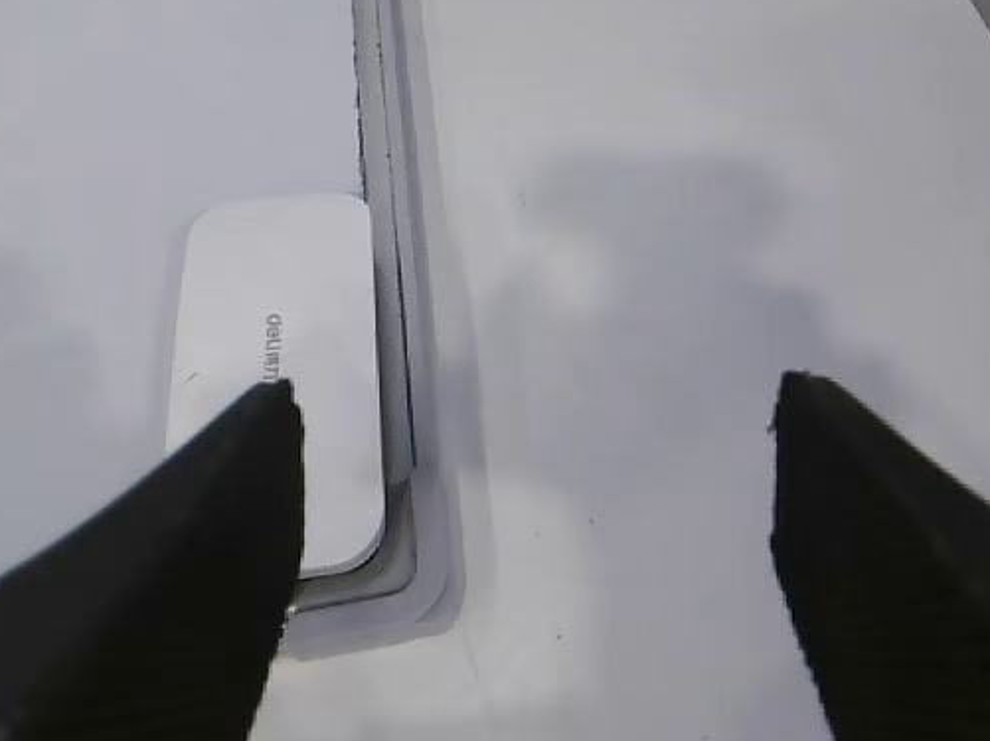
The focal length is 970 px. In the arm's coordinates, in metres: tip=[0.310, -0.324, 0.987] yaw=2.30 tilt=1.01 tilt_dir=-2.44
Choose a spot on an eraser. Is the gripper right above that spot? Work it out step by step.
Eraser: pixel (283, 362)
Going straight down, the gripper lands at: (504, 689)
Offset right in the picture ≈ -0.068 m
Offset up in the picture ≈ 0.086 m
Picture right, in the arm's axes = (cos(yaw), sin(yaw)) = (cos(2.30), sin(2.30)) = (-0.666, 0.746)
Picture up, in the arm's axes = (-sin(yaw), cos(yaw)) = (-0.746, -0.666)
Move = offset right × picture right + offset up × picture up = -0.068 × (-0.666, 0.746) + 0.086 × (-0.746, -0.666) = (-0.019, -0.108) m
Goal = tip + move = (0.310, -0.324) + (-0.019, -0.108) = (0.291, -0.432) m
Distance to move = √((-0.019)² + (-0.108)²) = 0.110 m
Lined up (within 0.02 m)? 0.110 ≥ 0.02, so no
